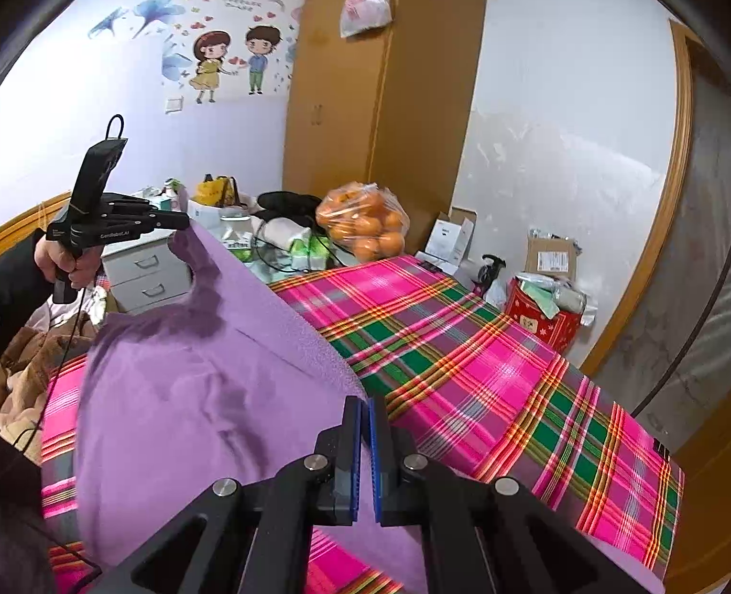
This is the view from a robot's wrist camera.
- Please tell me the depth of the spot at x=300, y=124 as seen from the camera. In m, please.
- Estimated at 1.324m.
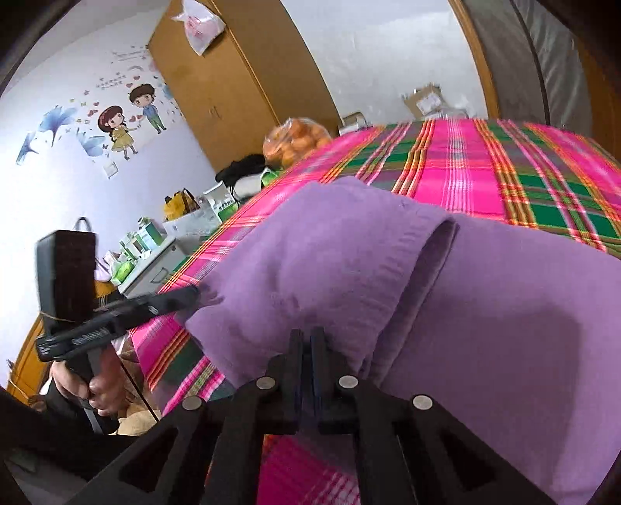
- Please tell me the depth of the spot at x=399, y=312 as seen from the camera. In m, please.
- Estimated at 0.126m.
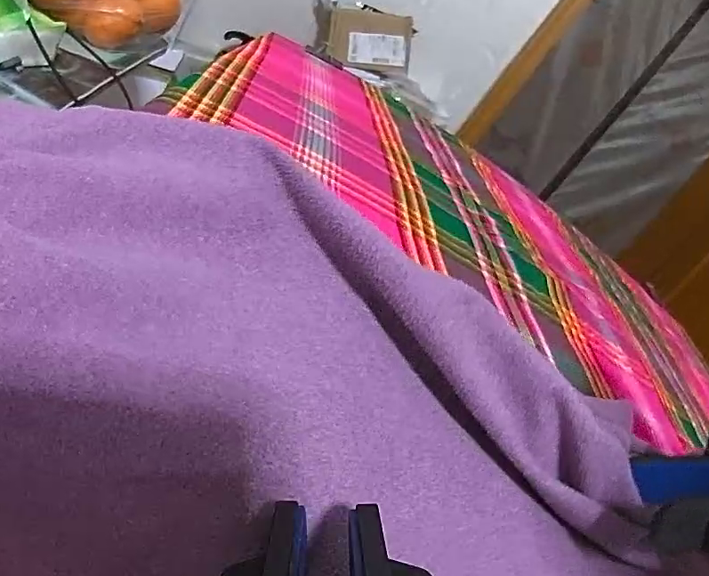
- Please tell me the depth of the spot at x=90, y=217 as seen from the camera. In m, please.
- Estimated at 0.136m.
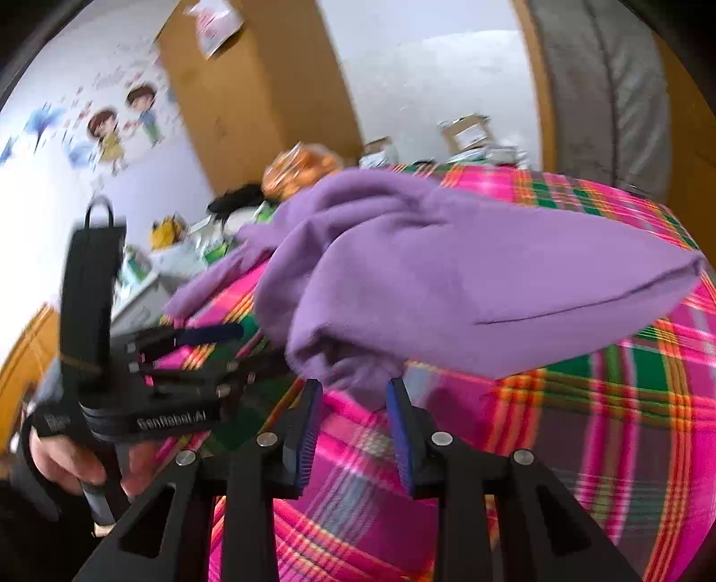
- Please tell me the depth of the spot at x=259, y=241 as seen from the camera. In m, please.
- Estimated at 0.340m.
